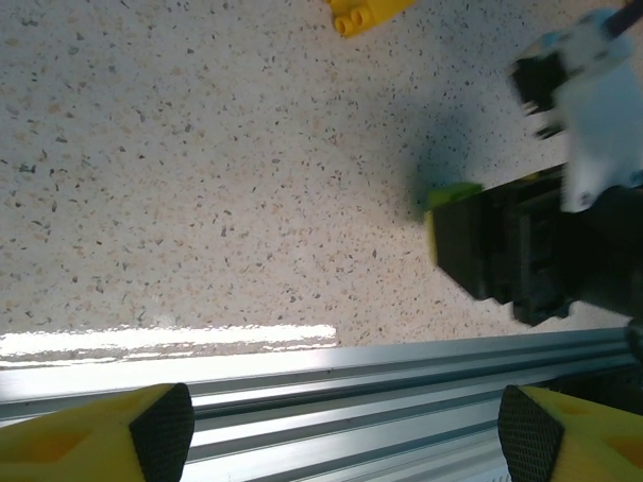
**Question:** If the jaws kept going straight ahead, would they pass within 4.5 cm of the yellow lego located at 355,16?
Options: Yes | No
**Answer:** No

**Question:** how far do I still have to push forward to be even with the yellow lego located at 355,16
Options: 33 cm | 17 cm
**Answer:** 17 cm

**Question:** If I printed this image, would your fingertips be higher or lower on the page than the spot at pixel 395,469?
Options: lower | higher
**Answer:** higher

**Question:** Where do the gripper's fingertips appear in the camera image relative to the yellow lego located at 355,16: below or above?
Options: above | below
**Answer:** below

